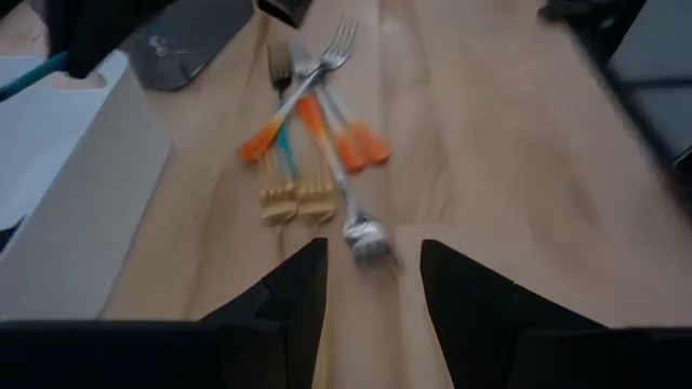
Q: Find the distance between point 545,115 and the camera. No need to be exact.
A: 12 inches
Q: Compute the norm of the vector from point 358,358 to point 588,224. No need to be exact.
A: 7 inches
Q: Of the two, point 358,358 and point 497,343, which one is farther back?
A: point 358,358
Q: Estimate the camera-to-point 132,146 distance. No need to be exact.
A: 10 inches
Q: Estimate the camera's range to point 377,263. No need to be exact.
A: 9 inches
